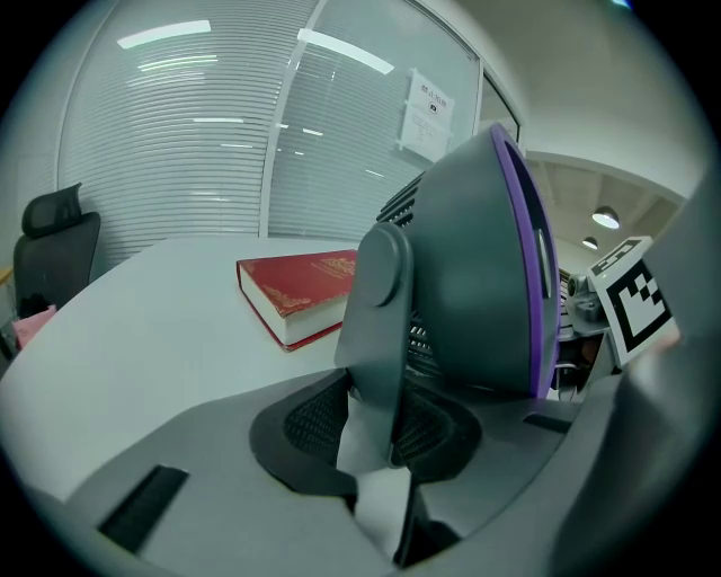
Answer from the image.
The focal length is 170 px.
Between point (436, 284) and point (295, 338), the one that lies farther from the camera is point (295, 338).
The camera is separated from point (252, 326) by 18.8 cm.
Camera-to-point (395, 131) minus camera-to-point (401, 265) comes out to 54.3 cm.
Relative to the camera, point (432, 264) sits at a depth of 7.7 cm.
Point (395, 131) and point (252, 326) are 95.0 cm apart.
